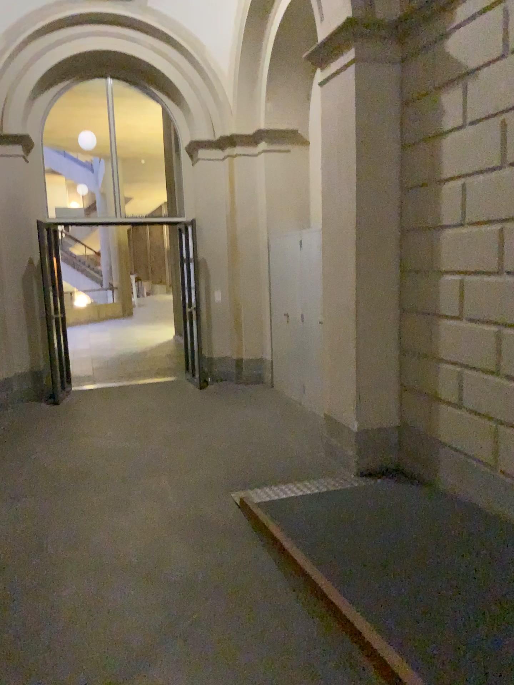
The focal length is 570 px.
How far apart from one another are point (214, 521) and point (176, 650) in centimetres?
111

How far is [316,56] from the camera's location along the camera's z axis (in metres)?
4.11

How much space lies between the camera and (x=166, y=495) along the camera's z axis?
387 cm

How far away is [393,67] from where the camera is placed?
3.89 metres

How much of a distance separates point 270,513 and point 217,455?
1309mm

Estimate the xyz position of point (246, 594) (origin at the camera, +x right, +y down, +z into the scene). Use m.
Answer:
(-0.05, 1.24, 2.73)

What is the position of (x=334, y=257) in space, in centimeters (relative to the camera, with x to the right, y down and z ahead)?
(57, -56, 410)

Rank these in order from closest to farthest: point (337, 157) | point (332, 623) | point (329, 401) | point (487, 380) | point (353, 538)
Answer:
point (332, 623)
point (353, 538)
point (487, 380)
point (337, 157)
point (329, 401)

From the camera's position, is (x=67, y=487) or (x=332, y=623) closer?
(x=332, y=623)

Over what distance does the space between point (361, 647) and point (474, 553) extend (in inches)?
38.8

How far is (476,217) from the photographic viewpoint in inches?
127

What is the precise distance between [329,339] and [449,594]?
7.11 ft

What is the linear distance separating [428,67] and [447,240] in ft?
3.62

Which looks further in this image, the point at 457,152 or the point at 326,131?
the point at 326,131

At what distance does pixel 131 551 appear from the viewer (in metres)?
3.14

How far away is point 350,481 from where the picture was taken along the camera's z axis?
4043mm

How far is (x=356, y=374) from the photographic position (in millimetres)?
4211

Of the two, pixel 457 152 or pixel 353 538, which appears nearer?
pixel 353 538

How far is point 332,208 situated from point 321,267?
0.43 meters

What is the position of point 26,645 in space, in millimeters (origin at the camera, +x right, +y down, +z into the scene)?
(-973, 1317, 2414)

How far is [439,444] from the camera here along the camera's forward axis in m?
3.77

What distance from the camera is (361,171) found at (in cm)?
395

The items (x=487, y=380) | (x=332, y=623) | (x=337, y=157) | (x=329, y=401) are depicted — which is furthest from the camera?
(x=329, y=401)
